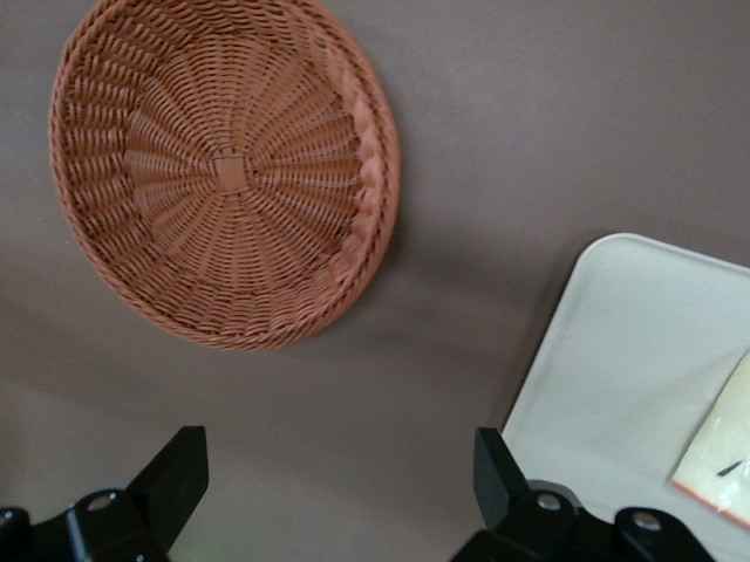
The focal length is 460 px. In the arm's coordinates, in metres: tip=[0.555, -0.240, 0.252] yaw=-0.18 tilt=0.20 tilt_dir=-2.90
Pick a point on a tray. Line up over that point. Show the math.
Tray: pixel (633, 363)
Where the gripper would land: (415, 276)
Offset right in the picture: about 0.189 m
Offset up in the picture: about -0.070 m
Picture right, in the arm's axes = (cos(yaw), sin(yaw)) = (cos(-0.18), sin(-0.18)) = (0.984, -0.179)
Picture up, in the arm's axes = (-sin(yaw), cos(yaw)) = (0.179, 0.984)
Move = offset right * picture right + offset up * picture up = 0.189 * (0.984, -0.179) + (-0.070) * (0.179, 0.984) = (0.173, -0.103) m
Goal = tip + move = (0.555, -0.240) + (0.173, -0.103) = (0.728, -0.343) m
Distance to move = sqrt(0.173^2 + (-0.103)^2) = 0.201 m
Lined up already (within 0.02 m)? 0.201 >= 0.02, so no
